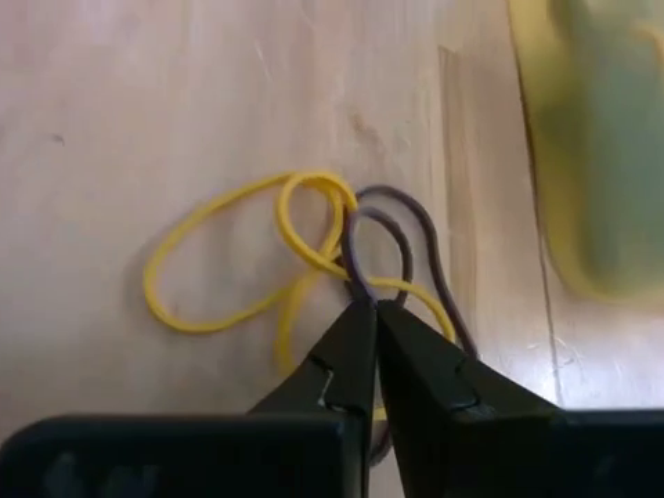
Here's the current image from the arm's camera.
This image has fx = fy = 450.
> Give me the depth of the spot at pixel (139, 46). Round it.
About 11 cm
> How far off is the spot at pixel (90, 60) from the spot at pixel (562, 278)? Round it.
About 16 cm
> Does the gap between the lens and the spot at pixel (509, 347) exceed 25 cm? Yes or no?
No
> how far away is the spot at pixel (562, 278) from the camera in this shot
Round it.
About 16 cm
